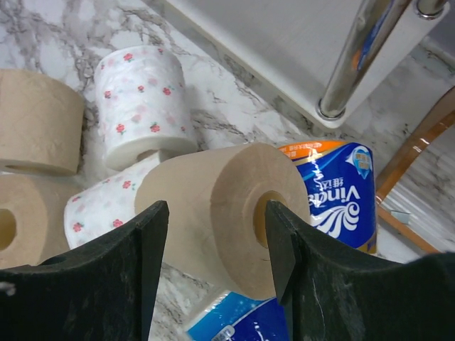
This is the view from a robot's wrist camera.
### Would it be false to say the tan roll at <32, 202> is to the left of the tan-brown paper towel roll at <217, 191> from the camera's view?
No.

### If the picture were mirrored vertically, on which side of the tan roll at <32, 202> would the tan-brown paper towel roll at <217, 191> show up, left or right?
Right.

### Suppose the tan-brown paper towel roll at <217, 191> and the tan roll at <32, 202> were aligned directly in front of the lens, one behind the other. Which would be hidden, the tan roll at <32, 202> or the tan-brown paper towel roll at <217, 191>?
The tan roll.

